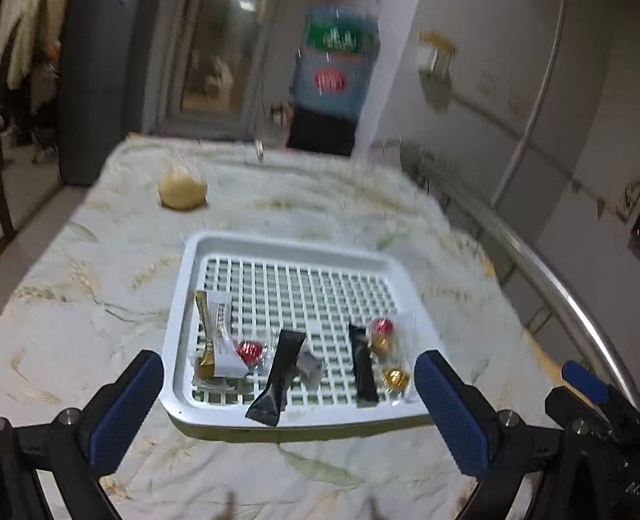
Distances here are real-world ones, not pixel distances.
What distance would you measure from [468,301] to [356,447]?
0.35 metres

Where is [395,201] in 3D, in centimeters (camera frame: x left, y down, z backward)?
(-18.5, -14.2, -70.3)

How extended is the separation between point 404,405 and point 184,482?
0.21 m

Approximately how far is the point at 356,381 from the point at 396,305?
0.16 meters

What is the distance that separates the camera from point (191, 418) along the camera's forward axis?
0.643ft

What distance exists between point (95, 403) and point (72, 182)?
239.3 cm

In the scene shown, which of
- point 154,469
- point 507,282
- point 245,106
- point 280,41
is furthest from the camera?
point 245,106

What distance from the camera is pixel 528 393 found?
0.36 m

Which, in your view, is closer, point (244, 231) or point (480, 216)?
point (244, 231)

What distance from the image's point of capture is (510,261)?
1.808ft

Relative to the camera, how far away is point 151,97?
6.077 ft

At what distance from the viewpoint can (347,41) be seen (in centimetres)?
76.2

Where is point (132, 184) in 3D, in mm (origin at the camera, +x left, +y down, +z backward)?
(357, -150, -483)

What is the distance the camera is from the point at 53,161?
1769 mm

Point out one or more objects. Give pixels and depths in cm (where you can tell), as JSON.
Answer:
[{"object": "gold-and-white sachet", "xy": [217, 334], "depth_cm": 27.2}, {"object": "water dispenser", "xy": [332, 71]}, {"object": "grey wrapper", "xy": [310, 365], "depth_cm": 28.2}, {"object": "red wrapped candy", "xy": [248, 351], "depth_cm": 27.0}, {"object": "white slotted tray", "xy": [293, 247], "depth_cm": 41.2}]

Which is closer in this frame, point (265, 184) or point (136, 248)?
point (136, 248)

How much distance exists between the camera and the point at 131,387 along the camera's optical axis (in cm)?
7.4

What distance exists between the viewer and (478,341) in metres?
0.42
